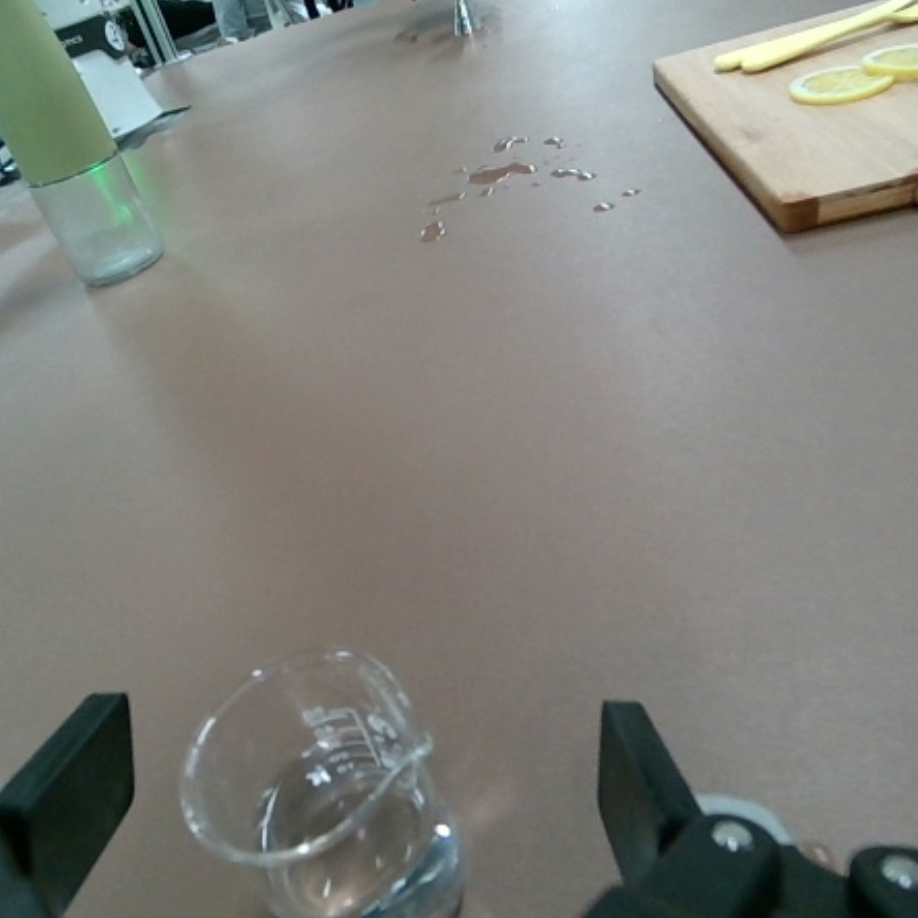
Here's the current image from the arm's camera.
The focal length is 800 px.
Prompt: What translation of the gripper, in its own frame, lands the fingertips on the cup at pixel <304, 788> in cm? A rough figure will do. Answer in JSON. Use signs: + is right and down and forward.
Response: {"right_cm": -2, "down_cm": 4, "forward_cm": 4}

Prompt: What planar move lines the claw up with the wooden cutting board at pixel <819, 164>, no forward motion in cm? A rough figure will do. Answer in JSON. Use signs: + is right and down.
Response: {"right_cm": 22, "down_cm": -16}

